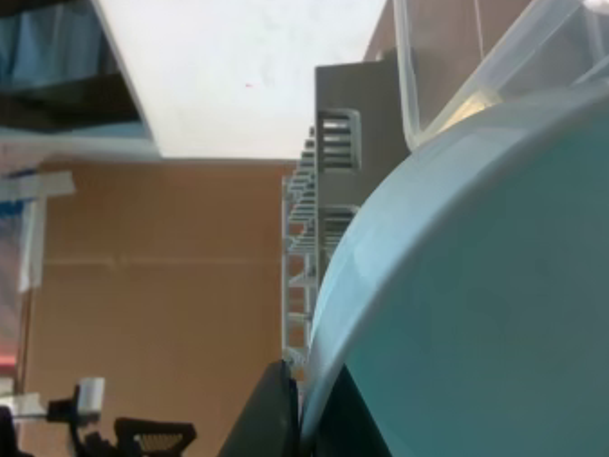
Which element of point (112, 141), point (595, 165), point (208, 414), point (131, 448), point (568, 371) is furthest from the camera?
point (112, 141)

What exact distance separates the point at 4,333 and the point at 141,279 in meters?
0.293

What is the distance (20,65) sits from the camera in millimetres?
1181

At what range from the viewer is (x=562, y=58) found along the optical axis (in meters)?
0.149

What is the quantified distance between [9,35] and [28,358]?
663 mm

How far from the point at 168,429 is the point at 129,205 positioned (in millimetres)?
735

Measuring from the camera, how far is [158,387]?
117.6cm

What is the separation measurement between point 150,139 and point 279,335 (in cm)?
50.2

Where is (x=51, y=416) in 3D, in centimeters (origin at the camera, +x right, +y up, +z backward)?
(-25.7, -19.0, -60.0)

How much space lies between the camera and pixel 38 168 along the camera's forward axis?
124.9cm

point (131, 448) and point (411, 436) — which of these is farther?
point (131, 448)

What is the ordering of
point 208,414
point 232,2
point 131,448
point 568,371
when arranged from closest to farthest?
point 568,371
point 131,448
point 232,2
point 208,414

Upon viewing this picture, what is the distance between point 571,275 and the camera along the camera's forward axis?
135mm

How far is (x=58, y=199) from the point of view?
1.243 metres

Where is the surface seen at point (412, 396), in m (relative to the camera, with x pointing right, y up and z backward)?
(0.025, -0.039, -0.140)

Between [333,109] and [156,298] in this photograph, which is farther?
[156,298]

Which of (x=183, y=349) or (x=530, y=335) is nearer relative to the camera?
(x=530, y=335)

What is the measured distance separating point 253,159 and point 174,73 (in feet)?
1.286

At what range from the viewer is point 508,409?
14.5cm

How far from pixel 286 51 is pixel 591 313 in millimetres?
747

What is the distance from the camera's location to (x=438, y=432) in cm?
14.5

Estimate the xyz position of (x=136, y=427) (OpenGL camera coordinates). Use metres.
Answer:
(-0.163, -0.192, -0.577)

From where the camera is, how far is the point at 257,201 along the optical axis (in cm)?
125.4
